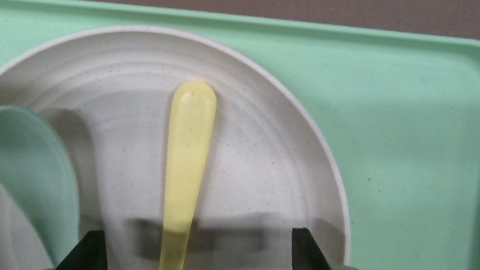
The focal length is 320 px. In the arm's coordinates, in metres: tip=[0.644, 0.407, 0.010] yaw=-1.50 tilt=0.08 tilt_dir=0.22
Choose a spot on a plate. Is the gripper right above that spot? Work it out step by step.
Plate: at (284, 176)
Spot straight below the gripper: (200, 231)
Offset right in the image: about 0.045 m
Offset up in the image: about 0.029 m
Image right, in the arm's axes = (cos(yaw), sin(yaw)) = (cos(-1.50), sin(-1.50)) = (0.071, -0.997)
Image up, in the arm's axes = (-sin(yaw), cos(yaw)) = (0.997, 0.071)
Move = offset right * image right + offset up * image up = 0.045 * (0.071, -0.997) + 0.029 * (0.997, 0.071) = (0.032, -0.043) m
New position = tip + move = (0.644, 0.407) + (0.032, -0.043) = (0.676, 0.364) m
Length of the move = sqrt(0.032^2 + (-0.043)^2) = 0.054 m
Lined up (within 0.02 m)? 0.054 >= 0.02, so no
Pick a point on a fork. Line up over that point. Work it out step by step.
Fork: at (181, 191)
Spot straight below the gripper: (200, 231)
Offset right in the image: about -0.007 m
Offset up in the image: about 0.025 m
Image right, in the arm's axes = (cos(yaw), sin(yaw)) = (cos(-1.50), sin(-1.50)) = (0.071, -0.997)
Image up, in the arm's axes = (-sin(yaw), cos(yaw)) = (0.997, 0.071)
Move = offset right * image right + offset up * image up = -0.007 * (0.071, -0.997) + 0.025 * (0.997, 0.071) = (0.024, 0.009) m
New position = tip + move = (0.644, 0.407) + (0.024, 0.009) = (0.668, 0.416) m
Length of the move = sqrt(0.024^2 + 0.009^2) = 0.026 m
Lined up already (within 0.02 m)? 0.026 >= 0.02, so no
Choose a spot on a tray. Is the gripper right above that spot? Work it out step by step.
Tray: at (414, 134)
Spot straight below the gripper: (200, 231)
Offset right in the image: about 0.117 m
Offset up in the image: about 0.050 m
Image right, in the arm's axes = (cos(yaw), sin(yaw)) = (cos(-1.50), sin(-1.50)) = (0.071, -0.997)
Image up, in the arm's axes = (-sin(yaw), cos(yaw)) = (0.997, 0.071)
Move = offset right * image right + offset up * image up = 0.117 * (0.071, -0.997) + 0.050 * (0.997, 0.071) = (0.058, -0.113) m
New position = tip + move = (0.644, 0.407) + (0.058, -0.113) = (0.702, 0.294) m
Length of the move = sqrt(0.058^2 + (-0.113)^2) = 0.127 m
Lined up (within 0.02 m)? 0.127 >= 0.02, so no
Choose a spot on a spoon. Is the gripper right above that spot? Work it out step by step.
Spoon: at (27, 167)
Spot straight below the gripper: (200, 231)
Offset right in the image: about -0.078 m
Offset up in the image: about 0.040 m
Image right, in the arm's axes = (cos(yaw), sin(yaw)) = (cos(-1.50), sin(-1.50)) = (0.071, -0.997)
Image up, in the arm's axes = (-sin(yaw), cos(yaw)) = (0.997, 0.071)
Move = offset right * image right + offset up * image up = -0.078 * (0.071, -0.997) + 0.040 * (0.997, 0.071) = (0.034, 0.081) m
New position = tip + move = (0.644, 0.407) + (0.034, 0.081) = (0.678, 0.488) m
Length of the move = sqrt(0.034^2 + 0.081^2) = 0.088 m
Lined up (within 0.02 m)? 0.088 >= 0.02, so no
